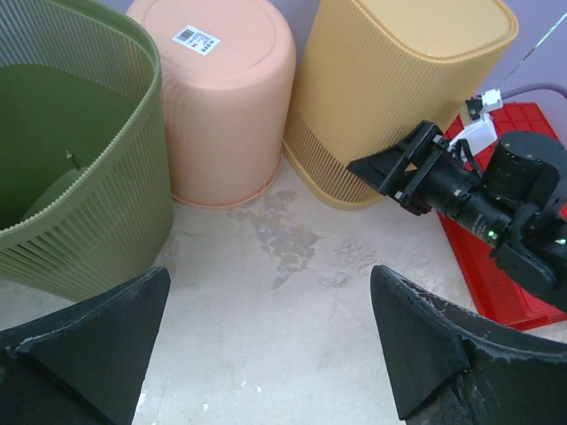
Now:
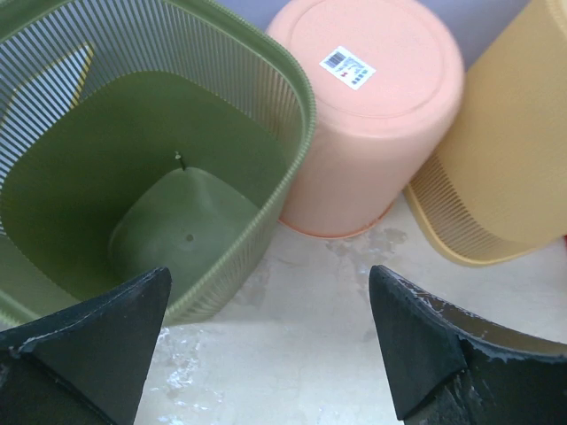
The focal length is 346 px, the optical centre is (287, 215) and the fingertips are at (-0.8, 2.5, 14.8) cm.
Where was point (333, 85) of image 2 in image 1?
[186, 53]
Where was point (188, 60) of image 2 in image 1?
[52, 48]
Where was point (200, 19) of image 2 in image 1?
[53, 4]
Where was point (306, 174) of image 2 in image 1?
[181, 137]
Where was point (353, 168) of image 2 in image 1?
[219, 120]
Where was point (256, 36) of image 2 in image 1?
[105, 11]
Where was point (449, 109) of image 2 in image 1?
[284, 60]
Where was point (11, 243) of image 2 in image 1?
out of view
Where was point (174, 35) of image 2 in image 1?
[34, 24]
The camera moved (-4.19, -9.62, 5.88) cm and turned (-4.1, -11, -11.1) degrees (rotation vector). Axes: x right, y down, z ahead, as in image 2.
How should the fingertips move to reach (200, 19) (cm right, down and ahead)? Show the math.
In image 1: (53, 4)
Lens distortion: small
Corrected for the turn = (53, 4) rotated by (4.1, 11, 11.1) degrees = (174, -43)
Parallax in y = -43 - 19 = -62 px
Pixels from centre = -43 - 215 = -258 px
Depth = (focal length × move down - pixels from centre × move ahead) / parallax = (346 × (-9.62) - (-258) × 5.88) / (-62) = (-3328.52 - (-1517.04)) / (-62) = -1811.48 / (-62) = 29.2 cm
Right of the camera ≈ -7.5 cm
Down from the camera ≈ -16.7 cm
Offset = (right, down, depth) - fingertips = (-7.5, -16.7, 29.2) - (-0.8, 2.5, 14.8) = (-6.7, -19.2, 14.4) cm
Between the fingers? no
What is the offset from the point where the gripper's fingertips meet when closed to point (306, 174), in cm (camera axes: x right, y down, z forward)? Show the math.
In image 1: (181, 137)
Lens distortion: small
Corrected for the turn = (181, 137) rotated by (4.1, 11, 11.1) degrees = (268, 101)
Parallax in y = 101 - 174 = -73 px
Pixels from centre = 101 - 215 = -114 px
Depth = (focal length × move down - pixels from centre × move ahead) / parallax = (346 × (-9.62) - (-114) × 5.88) / (-73) = (-3328.52 - (-670.32)) / (-73) = -2658.2 / (-73) = 36.4 cm
Right of the camera = (x - centre x) × depth / focal length = (306 - 287) × 36.4 / 346 = 2.0 cm
Down from the camera = (y - centre y) × depth / focal length = (174 - 215) × 36.4 / 346 = -4.3 cm
Offset = (right, down, depth) - fingertips = (2.0, -4.3, 36.4) - (-0.8, 2.5, 14.8) = (2.8, -6.8, 21.6) cm
Between the fingers? no
